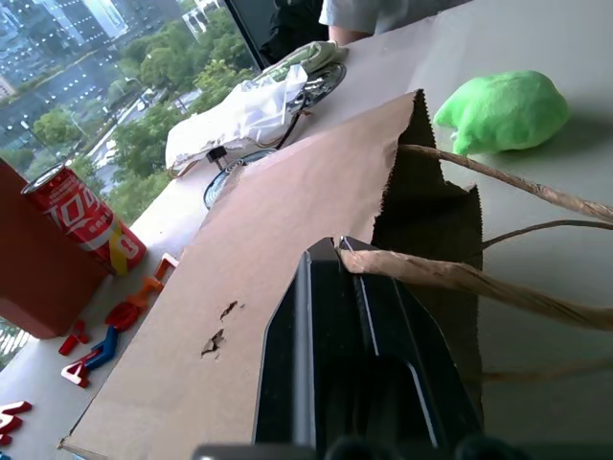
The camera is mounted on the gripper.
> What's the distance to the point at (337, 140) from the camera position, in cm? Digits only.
19.6
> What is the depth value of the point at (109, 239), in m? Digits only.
0.478
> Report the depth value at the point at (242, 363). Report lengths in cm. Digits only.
13.1
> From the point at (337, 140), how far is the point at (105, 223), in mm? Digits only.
389
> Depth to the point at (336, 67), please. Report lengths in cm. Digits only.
65.4
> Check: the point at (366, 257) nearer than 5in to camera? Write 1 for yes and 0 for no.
1
